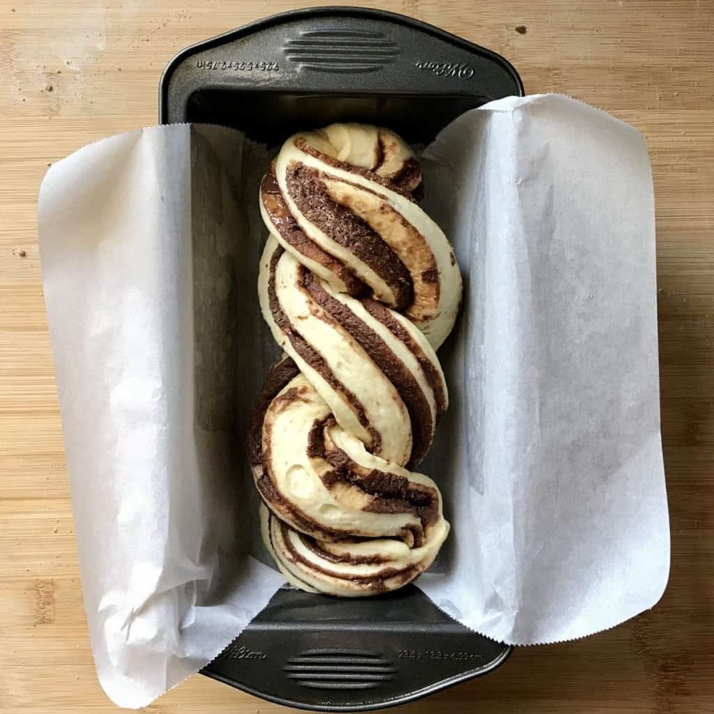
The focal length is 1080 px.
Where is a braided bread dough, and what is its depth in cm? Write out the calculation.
Pixel: (352, 363)
Opposite edges: (352, 124), (352, 595)
Span in the image = 595 - 124 = 471 px
True span ≈ 21.1 cm
Depth = focal length × true span / span in the image = 1080 × 21.1 / 471 = 48.4 cm
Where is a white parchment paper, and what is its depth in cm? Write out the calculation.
Pixel: (500, 360)
Opposite edges: (63, 404), (655, 360)
Span in the image = √((655 - 63)² + (404 - 360)²) = 594 px
True span ≈ 25.0 cm
Depth = focal length × true span / span in the image = 1080 × 25.0 / 594 = 45.5 cm
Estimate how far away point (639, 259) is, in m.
0.46
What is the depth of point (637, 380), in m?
0.46
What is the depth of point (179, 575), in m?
0.46
